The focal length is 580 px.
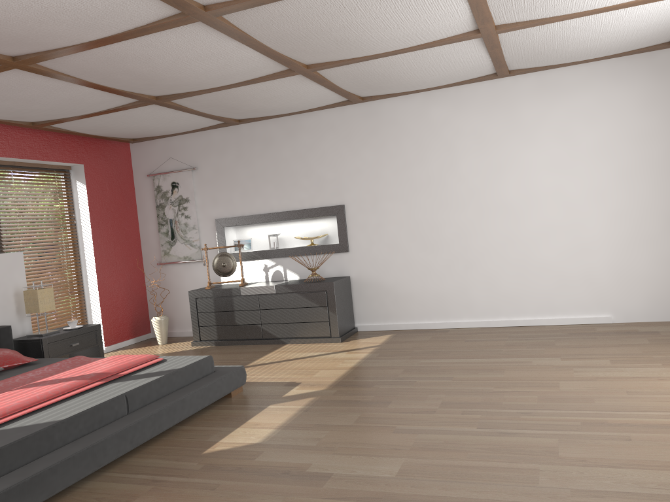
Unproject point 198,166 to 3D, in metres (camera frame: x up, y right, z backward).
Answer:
(0.99, -1.60, -6.80)

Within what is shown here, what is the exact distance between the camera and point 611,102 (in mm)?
5251

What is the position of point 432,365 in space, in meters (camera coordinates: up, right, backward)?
(-0.88, 0.75, -4.50)

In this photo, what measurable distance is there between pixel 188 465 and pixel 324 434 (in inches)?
29.1

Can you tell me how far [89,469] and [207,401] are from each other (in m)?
1.04

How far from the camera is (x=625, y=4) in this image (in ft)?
12.1

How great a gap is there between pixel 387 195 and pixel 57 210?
3.53 meters

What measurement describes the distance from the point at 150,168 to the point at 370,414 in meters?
4.75

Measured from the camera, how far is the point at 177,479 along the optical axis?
110 inches

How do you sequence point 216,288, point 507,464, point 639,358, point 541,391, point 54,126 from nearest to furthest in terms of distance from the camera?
point 507,464 → point 541,391 → point 639,358 → point 54,126 → point 216,288

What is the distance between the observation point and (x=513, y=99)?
5.54 meters

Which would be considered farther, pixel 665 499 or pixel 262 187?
pixel 262 187

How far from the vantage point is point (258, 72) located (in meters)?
4.40

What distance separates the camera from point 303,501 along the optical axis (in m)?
2.44

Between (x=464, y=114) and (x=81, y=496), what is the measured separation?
4.61 m

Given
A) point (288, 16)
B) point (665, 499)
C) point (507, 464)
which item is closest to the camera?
point (665, 499)

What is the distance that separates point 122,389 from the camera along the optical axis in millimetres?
3407

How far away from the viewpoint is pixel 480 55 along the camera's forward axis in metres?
4.55

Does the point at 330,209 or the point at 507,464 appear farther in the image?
the point at 330,209

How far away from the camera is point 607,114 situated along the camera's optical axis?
5269mm

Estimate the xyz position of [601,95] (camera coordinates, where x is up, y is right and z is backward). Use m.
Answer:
(1.41, 2.42, -5.27)

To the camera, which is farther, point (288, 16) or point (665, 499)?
point (288, 16)

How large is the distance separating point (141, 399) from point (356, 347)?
7.87 ft
